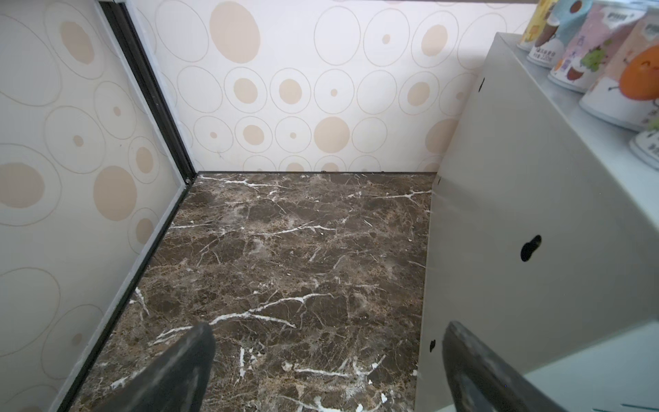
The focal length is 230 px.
what depth is pixel (x=532, y=265) at
A. 32.1cm B. 9.2cm C. 17.2cm
C. 17.2cm
how far pixel (x=544, y=31) from pixel (x=532, y=265)
A. 62.5cm B. 13.2cm C. 28.7cm D. 135.9cm
C. 28.7cm
At what distance from the camera does pixel (x=187, y=363) appear?
A. 4.3cm B. 7.9cm C. 14.5cm
B. 7.9cm
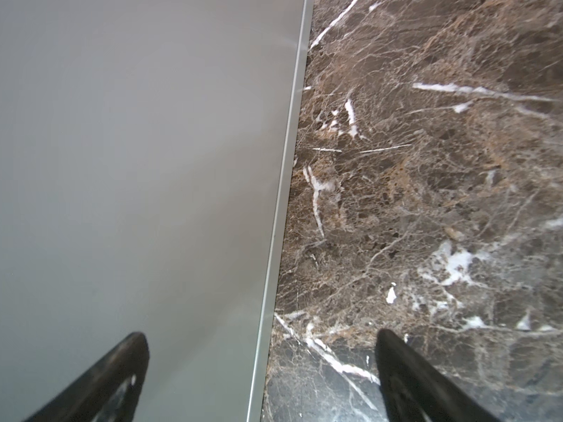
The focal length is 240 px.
what depth is pixel (x=290, y=391) at
A. 207.5cm B. 96.4cm C. 44.7cm D. 20.8cm
D. 20.8cm
how far pixel (x=316, y=201) from pixel (x=436, y=404)
A. 17.7cm B. 39.0cm C. 85.6cm
A. 17.7cm
At what distance from the camera does pixel (x=162, y=362) appear?
A. 3.8cm B. 8.5cm C. 12.6cm D. 5.7cm
C. 12.6cm
